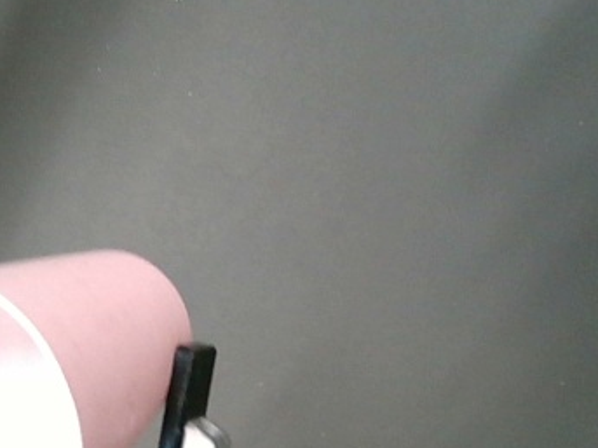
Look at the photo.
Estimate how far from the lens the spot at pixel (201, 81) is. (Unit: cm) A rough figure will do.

Estimated at 61 centimeters.

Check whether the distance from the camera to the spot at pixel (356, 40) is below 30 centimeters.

No.

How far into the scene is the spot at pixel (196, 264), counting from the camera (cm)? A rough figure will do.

Depth: 67 centimeters.

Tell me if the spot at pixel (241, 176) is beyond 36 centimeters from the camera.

Yes.

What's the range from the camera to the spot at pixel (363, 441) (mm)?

It's about 689 millimeters away.

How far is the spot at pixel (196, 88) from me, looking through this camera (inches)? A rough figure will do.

About 24 inches from the camera.

